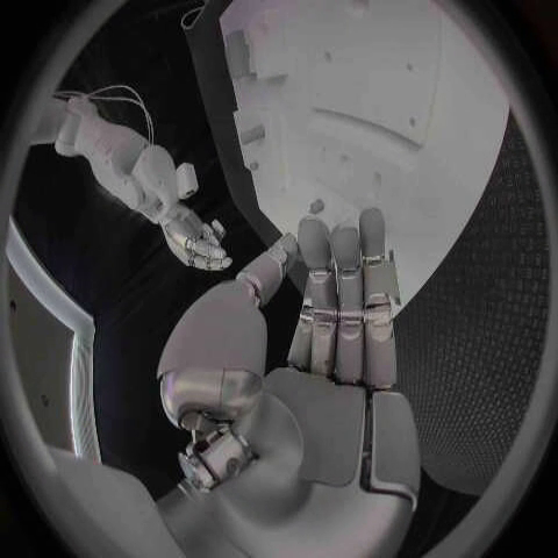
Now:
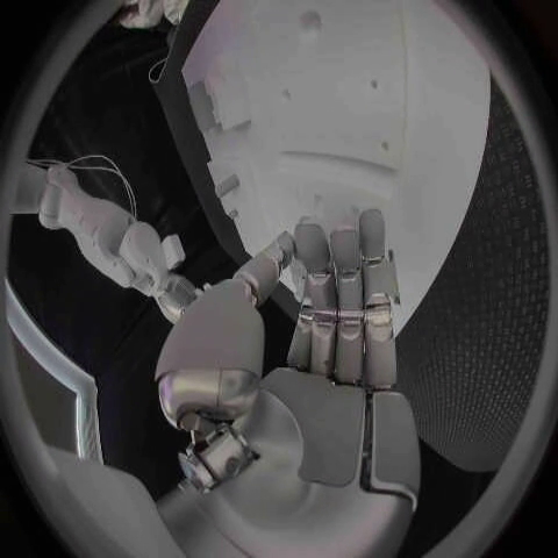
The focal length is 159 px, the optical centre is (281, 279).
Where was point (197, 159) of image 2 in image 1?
[221, 107]
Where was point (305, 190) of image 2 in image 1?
[331, 149]
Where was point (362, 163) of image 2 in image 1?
[389, 134]
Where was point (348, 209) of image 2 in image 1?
[371, 175]
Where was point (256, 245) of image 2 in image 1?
[272, 204]
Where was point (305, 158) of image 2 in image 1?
[336, 119]
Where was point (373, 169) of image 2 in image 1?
[399, 142]
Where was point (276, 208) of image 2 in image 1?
[299, 164]
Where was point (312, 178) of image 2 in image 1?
[340, 138]
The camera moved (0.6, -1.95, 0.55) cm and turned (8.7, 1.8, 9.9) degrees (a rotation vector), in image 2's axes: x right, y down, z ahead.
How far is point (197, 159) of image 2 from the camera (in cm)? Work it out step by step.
Same point in image 1: (221, 107)
Lens distortion: too large to triangulate
Depth ≈ 34.4 cm
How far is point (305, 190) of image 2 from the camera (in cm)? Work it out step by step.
Same point in image 1: (331, 149)
Lens distortion: too large to triangulate
Depth ≈ 14.0 cm
